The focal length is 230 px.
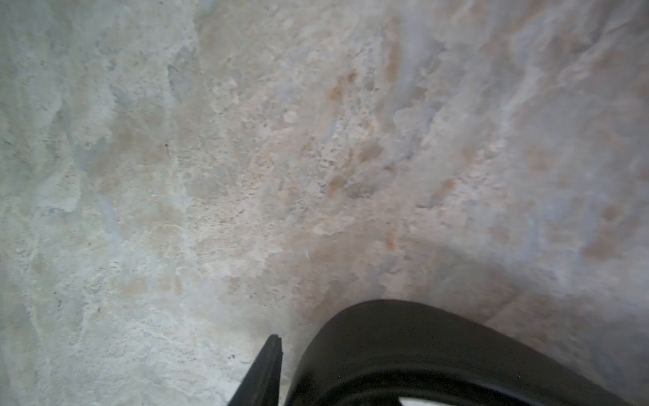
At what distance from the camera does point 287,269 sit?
3.96 inches

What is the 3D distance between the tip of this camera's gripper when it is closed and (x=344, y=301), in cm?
1.9

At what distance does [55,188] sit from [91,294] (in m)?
0.060

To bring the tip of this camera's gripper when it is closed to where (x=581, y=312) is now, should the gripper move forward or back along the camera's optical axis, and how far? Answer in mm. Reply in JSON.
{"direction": "back", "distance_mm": 20}

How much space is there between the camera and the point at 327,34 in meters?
0.083

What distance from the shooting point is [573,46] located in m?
0.067

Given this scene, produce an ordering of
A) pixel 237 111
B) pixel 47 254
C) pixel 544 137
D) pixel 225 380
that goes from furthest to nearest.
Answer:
pixel 47 254, pixel 225 380, pixel 237 111, pixel 544 137

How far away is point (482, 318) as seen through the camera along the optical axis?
0.084 meters

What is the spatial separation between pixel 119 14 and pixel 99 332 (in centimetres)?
16.1

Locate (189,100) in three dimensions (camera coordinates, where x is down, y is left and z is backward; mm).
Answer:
(-46, 56, -101)

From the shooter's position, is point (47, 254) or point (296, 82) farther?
point (47, 254)

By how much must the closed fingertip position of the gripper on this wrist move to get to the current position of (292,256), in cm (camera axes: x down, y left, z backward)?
(-3.2, 1.1, -0.4)

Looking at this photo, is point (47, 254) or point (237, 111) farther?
point (47, 254)

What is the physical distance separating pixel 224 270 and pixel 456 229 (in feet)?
0.328

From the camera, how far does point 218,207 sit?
0.105m

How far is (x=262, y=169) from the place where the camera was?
0.097 meters

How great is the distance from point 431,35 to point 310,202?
68mm

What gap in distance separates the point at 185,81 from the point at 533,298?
157mm

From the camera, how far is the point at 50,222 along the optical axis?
0.438 feet

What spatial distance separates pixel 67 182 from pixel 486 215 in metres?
0.203

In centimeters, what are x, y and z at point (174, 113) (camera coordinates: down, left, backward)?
(-4.2, 6.4, -10.4)

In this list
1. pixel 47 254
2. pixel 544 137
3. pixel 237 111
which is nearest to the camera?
pixel 544 137

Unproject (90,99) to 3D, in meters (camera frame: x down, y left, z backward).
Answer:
(-0.053, 0.113, -0.114)

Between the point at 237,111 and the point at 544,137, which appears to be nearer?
the point at 544,137

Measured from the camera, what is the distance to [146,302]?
0.124 metres

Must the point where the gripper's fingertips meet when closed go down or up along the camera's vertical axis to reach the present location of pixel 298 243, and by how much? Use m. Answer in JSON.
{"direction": "up", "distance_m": 0.038}

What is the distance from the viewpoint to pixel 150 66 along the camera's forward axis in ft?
0.339
